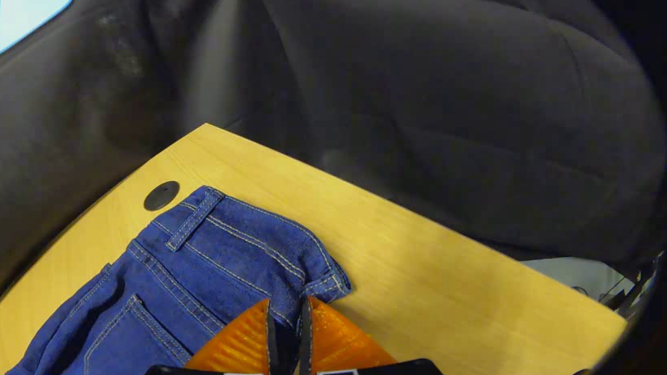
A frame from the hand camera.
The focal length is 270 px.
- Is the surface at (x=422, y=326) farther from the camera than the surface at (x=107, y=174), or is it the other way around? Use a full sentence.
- Of the surface at (x=422, y=326) and the surface at (x=107, y=174), the one sitting further away is the surface at (x=107, y=174).
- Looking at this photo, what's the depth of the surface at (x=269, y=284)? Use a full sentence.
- The depth at the surface at (x=269, y=284) is 163 millimetres.
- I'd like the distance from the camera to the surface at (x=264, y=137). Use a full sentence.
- The z-distance from the camera to the surface at (x=264, y=137) is 633 millimetres.
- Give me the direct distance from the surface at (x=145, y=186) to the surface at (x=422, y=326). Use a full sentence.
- The direct distance between the surface at (x=145, y=186) and the surface at (x=422, y=326) works out to 400 millimetres.
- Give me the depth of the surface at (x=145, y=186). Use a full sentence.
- The z-distance from the camera to the surface at (x=145, y=186) is 315 millimetres.
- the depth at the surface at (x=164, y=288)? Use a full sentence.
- The depth at the surface at (x=164, y=288) is 163 millimetres.
